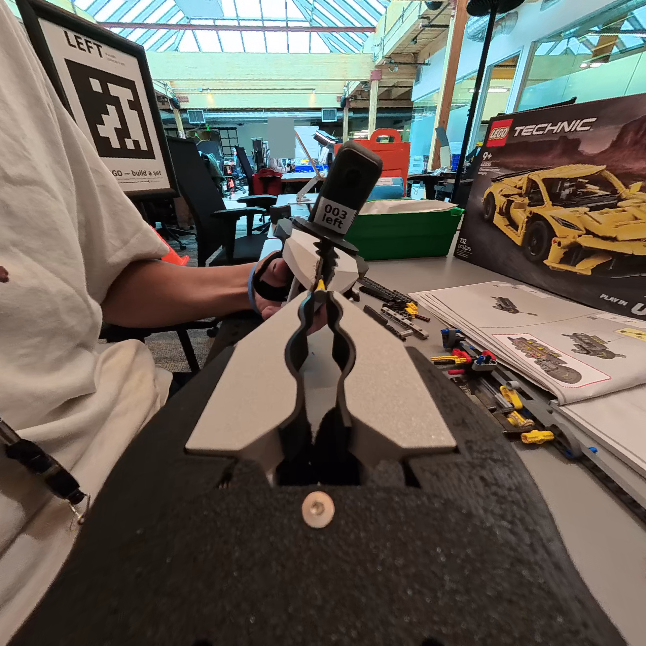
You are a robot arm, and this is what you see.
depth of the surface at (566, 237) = 423 mm
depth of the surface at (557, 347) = 311 mm
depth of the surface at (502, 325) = 365 mm
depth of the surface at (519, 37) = 4377 mm
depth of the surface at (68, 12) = 479 mm
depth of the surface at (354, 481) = 186 mm
